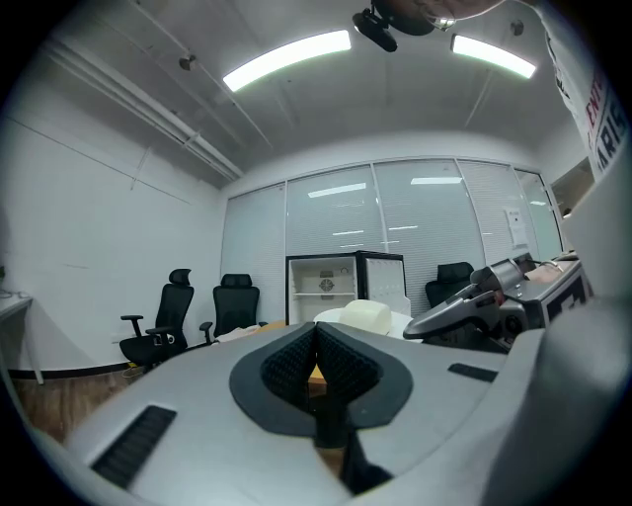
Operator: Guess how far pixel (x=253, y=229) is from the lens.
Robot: 6.1 feet
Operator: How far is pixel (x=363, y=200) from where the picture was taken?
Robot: 4.9 feet
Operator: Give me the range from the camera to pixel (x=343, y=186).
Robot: 5.3 feet
